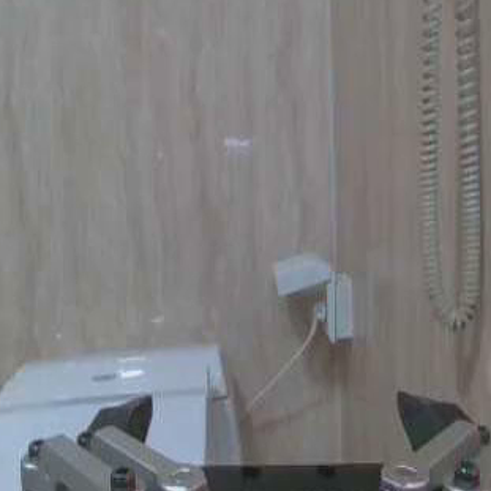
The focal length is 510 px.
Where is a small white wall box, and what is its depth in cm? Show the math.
Location: (303, 273)
Endpoints: (275, 279), (330, 267)
Size in pixels = √((330 - 275)² + (279 - 267)²) = 56 px
Real size ≈ 11.1 cm
Depth = focal length · real size / size in pixels = 510 · 11.1 / 56 = 101.1 cm
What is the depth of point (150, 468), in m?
0.142
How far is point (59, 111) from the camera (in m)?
1.094
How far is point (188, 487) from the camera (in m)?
0.135
